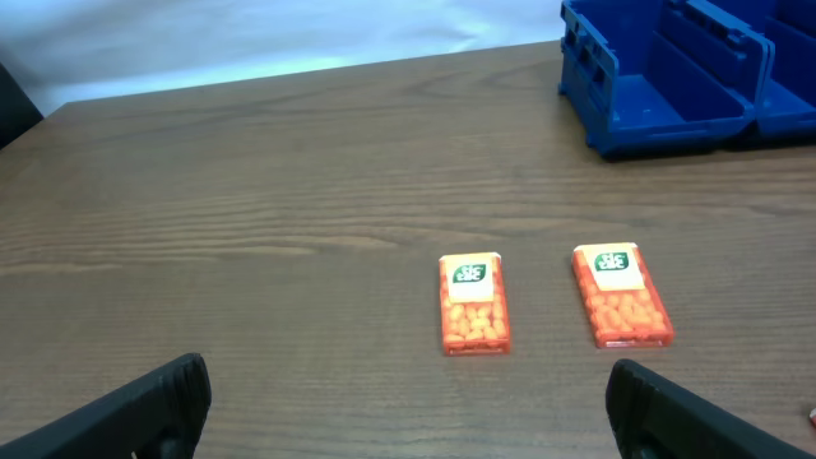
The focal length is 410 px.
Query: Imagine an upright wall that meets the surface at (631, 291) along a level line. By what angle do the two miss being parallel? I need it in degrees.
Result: 87
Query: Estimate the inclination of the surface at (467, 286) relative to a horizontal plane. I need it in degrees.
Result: 3
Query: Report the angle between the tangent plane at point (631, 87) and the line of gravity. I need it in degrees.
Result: 88
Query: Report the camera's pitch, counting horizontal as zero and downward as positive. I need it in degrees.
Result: 43
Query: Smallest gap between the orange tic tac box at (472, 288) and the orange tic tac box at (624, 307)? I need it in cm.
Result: 4
